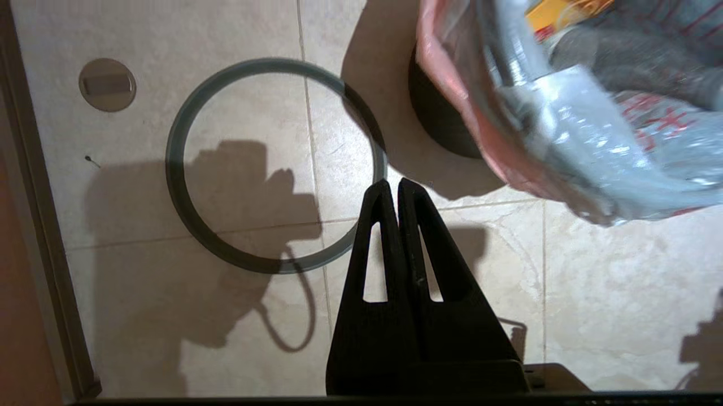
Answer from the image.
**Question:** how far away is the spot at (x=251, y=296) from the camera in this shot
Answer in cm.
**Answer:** It's roughly 46.7 cm from the lens.

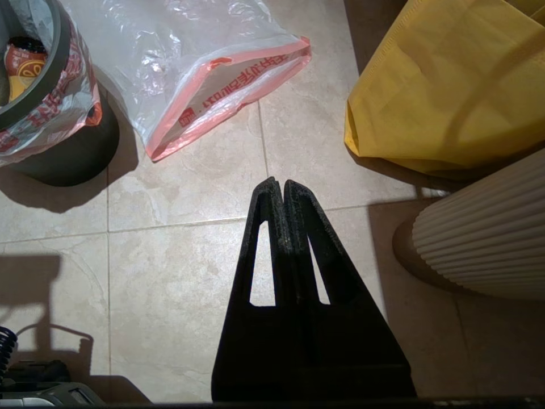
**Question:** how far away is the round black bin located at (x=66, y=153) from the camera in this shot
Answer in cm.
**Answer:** It's roughly 55.8 cm from the lens.

